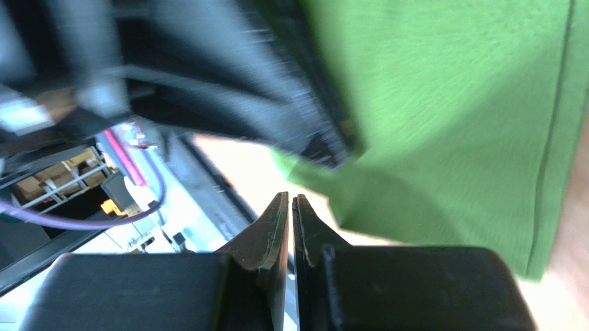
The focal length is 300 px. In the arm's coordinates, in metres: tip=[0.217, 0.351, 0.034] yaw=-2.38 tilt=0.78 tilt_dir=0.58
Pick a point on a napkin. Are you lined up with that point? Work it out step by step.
Napkin: at (456, 104)
Where the gripper would land, going straight down: (315, 177)
Gap right in the picture ~ 0.051 m
Gap up in the picture ~ 0.068 m
Picture right, in the arm's axes = (cos(yaw), sin(yaw)) = (cos(-2.38), sin(-2.38)) = (-0.724, -0.690)
Picture up, in the arm's axes = (-sin(yaw), cos(yaw)) = (0.690, -0.724)
Move = gap right * picture right + gap up * picture up = 0.051 * (-0.724, -0.690) + 0.068 * (0.690, -0.724) = (0.010, -0.084) m
Goal = tip + move = (0.217, 0.351) + (0.010, -0.084) = (0.227, 0.267) m
Distance to move = sqrt(0.010**2 + (-0.084)**2) = 0.085 m
Lined up (within 0.02 m)? 0.085 >= 0.02, so no
